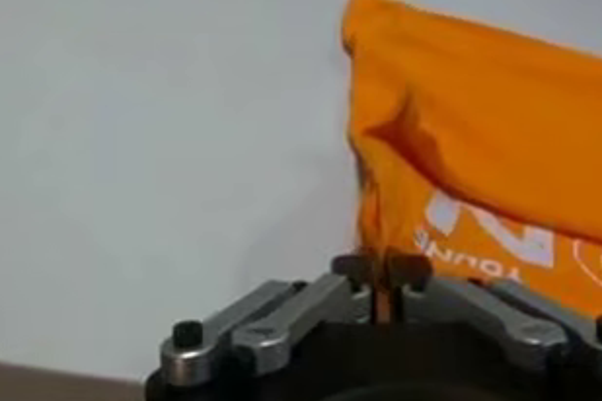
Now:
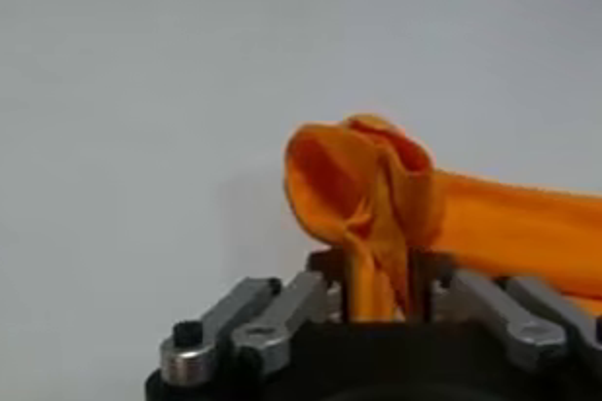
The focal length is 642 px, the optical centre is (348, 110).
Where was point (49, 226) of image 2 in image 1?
[194, 129]
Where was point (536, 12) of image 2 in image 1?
out of view
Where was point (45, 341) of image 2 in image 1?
[206, 196]
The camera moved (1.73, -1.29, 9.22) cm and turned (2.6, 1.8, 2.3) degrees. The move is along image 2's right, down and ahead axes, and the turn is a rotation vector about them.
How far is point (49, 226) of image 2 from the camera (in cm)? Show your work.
Match in image 1: (194, 129)
Lens distortion: small
With the camera's turn undone = (194, 129) rotated by (-2.6, -1.8, -2.3) degrees = (174, 165)
Parallax in x = 174 - 49 = 125 px
Pixels from centre = 174 - 348 = -174 px
Depth = (focal length * move right - pixels from centre * move ahead) / parallax = (642 * 1.73 - (-174) * 9.22) / 125 = (1110.66 - (-1604.28)) / 125 = 2714.94 / 125 = 21.7 cm
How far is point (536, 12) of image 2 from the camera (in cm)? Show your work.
Match in image 1: out of view, so can't triangulate
Estimated depth ~ 54.8 cm
